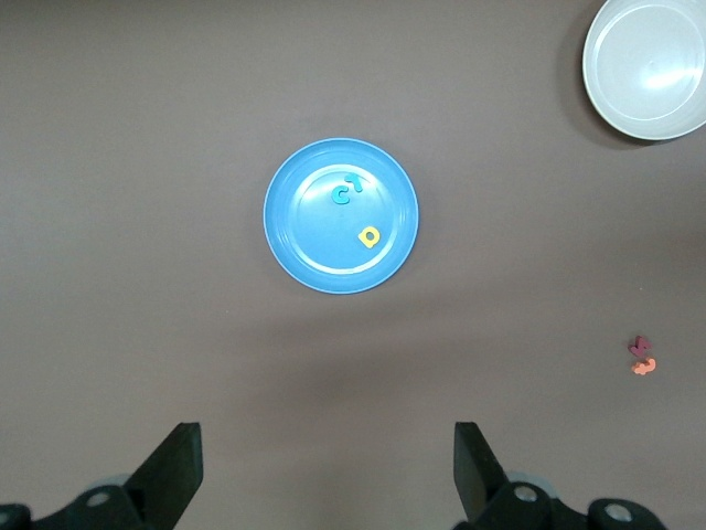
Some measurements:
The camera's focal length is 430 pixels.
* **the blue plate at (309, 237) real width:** 20 centimeters
